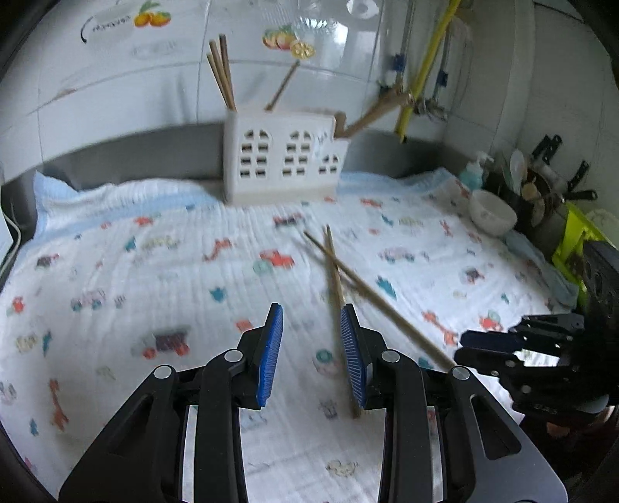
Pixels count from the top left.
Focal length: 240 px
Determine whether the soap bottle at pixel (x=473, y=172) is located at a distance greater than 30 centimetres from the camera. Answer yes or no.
Yes
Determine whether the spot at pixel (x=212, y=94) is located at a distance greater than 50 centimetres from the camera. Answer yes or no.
No
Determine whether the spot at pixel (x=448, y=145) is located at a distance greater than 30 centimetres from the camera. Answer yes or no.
Yes
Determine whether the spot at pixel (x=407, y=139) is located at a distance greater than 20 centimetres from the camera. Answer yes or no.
Yes
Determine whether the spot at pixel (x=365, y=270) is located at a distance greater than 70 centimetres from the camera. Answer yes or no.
No
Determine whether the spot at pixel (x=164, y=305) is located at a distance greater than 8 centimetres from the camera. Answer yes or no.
Yes
